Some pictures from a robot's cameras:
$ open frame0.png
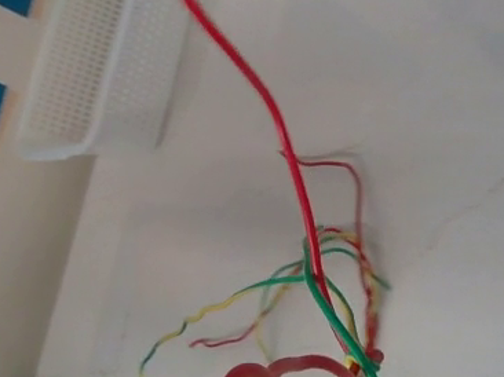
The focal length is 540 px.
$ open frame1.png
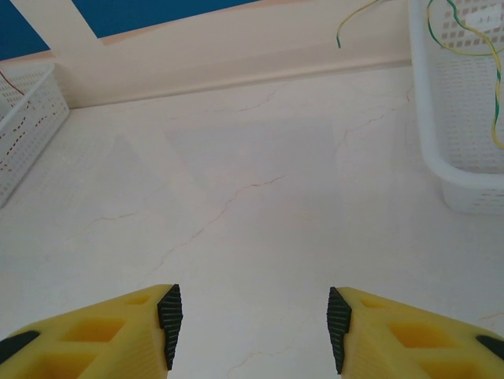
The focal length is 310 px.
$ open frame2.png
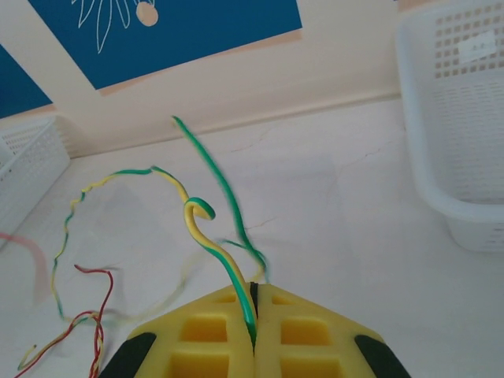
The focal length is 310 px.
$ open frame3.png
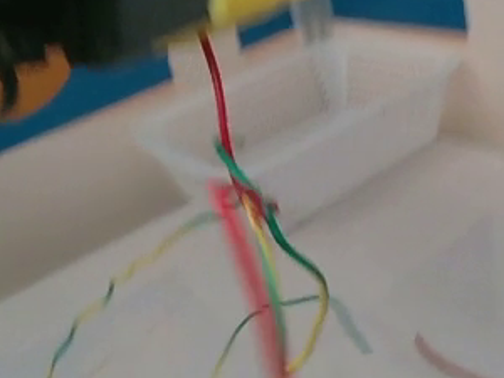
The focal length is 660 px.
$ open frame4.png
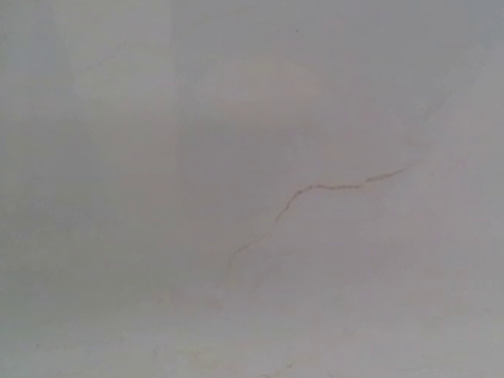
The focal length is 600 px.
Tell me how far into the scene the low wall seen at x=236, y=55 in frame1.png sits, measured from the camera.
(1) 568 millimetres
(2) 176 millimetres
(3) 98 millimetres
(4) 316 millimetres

(1)

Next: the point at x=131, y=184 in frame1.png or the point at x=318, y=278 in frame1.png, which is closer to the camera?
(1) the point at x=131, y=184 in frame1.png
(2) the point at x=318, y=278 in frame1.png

(2)

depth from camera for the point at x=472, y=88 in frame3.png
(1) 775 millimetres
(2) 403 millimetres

(1)

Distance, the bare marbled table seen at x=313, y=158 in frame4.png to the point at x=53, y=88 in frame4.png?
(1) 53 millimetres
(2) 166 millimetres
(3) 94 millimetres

(2)

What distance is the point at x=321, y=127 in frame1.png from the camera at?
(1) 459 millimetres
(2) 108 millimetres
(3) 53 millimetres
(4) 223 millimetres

(1)

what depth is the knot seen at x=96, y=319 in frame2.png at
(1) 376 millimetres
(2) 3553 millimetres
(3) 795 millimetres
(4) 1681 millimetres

(1)

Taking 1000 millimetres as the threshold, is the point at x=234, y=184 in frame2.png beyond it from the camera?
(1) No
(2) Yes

(1)

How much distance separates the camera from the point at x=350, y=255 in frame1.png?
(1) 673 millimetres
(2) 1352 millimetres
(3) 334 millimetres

(3)

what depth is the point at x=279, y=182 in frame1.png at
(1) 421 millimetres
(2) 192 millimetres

(1)

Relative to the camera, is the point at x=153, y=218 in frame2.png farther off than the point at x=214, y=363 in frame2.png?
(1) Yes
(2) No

(1)

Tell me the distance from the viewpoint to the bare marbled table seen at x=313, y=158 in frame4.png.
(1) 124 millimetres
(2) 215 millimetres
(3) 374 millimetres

(3)

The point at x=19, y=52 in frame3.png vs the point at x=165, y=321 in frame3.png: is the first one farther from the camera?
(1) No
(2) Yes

(1)

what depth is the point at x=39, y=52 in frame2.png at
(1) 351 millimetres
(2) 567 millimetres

(2)

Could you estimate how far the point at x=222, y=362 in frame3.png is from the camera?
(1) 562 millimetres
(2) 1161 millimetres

(1)

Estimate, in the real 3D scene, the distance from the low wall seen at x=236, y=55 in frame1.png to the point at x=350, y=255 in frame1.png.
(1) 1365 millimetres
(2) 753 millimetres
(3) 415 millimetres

(3)

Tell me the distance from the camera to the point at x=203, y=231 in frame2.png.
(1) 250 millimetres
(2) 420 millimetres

(2)

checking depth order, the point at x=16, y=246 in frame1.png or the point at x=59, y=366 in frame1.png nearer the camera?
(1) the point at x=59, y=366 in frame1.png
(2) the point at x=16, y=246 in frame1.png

(1)

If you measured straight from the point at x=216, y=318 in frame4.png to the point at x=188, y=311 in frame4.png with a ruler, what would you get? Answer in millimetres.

15 millimetres

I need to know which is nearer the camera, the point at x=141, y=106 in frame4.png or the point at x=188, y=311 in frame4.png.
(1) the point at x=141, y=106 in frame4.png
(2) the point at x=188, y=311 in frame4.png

(2)

